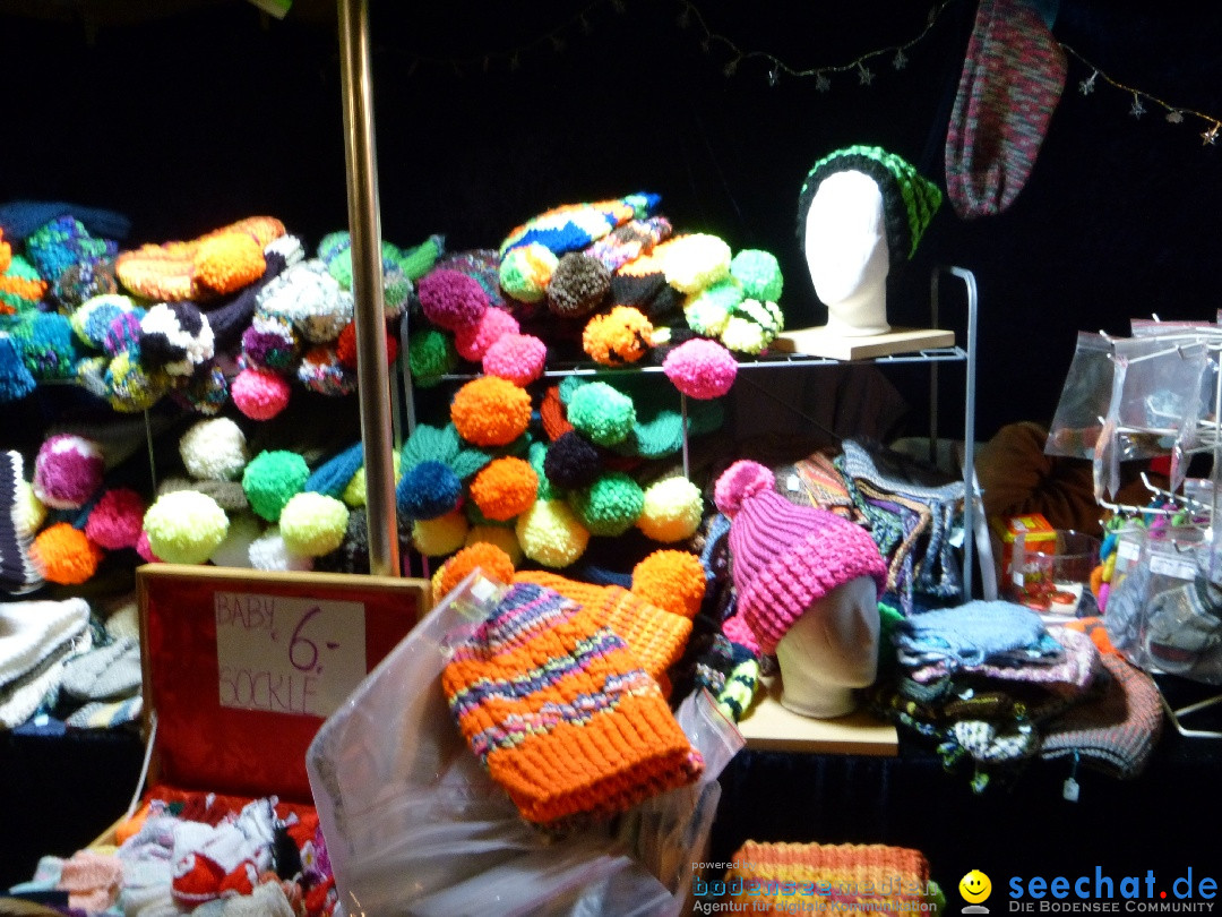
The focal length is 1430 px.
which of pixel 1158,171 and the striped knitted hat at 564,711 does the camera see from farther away Pixel 1158,171 is farther.
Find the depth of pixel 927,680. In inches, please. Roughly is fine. Looks like 71 in.
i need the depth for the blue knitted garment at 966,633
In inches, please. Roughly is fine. About 73 in from the camera.
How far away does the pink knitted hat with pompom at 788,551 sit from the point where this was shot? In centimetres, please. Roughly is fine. The camera is 178 cm from the pink knitted hat with pompom at 788,551.
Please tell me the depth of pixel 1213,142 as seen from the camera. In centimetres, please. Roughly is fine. Looks like 210 cm.
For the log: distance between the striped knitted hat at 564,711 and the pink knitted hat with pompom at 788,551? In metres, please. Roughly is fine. Somewhere around 0.36 m.
